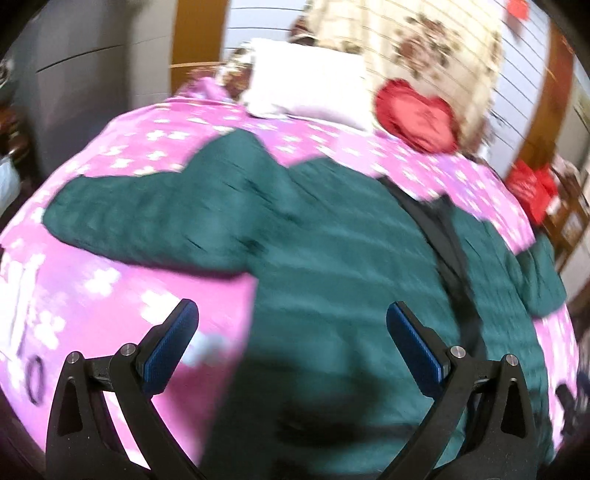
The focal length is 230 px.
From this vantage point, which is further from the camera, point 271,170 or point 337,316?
point 271,170

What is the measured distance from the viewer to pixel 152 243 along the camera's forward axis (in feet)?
0.590

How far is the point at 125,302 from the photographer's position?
0.529 ft

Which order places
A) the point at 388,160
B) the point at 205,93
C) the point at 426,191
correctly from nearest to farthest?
1. the point at 426,191
2. the point at 388,160
3. the point at 205,93

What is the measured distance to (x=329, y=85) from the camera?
23.63 inches

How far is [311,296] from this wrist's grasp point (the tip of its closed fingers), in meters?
0.045

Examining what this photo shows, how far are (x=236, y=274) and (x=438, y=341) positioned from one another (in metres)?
0.177

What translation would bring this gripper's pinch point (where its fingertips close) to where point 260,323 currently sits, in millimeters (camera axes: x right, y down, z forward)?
(-22, 23, 24)

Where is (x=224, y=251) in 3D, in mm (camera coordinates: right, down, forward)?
(-53, 7, 176)

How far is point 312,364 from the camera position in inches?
5.37

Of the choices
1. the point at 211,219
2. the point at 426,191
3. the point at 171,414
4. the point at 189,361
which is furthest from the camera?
the point at 426,191

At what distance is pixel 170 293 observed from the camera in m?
0.179

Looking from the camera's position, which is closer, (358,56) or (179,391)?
(179,391)

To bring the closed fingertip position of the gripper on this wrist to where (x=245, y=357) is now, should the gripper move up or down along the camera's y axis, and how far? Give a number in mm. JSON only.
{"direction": "down", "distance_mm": 42}

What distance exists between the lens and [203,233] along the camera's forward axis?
7.05 inches

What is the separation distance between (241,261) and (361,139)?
55.7cm

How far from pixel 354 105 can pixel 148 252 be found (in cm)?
73.6

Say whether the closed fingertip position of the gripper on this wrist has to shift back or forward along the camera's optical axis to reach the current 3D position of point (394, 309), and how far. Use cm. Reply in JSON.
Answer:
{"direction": "back", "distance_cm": 2.9}

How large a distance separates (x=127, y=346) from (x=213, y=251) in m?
0.116

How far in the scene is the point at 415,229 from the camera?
0.892 ft

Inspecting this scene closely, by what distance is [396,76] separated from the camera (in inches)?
28.12

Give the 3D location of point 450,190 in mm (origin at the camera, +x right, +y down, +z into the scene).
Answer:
(414, -134, 478)

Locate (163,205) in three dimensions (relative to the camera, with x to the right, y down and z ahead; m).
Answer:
(-0.130, -0.037, 0.203)

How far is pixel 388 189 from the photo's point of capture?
1.077ft

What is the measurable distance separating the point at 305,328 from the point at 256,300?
0.143ft

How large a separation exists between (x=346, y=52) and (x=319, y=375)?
997 mm

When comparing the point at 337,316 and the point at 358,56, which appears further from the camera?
the point at 358,56
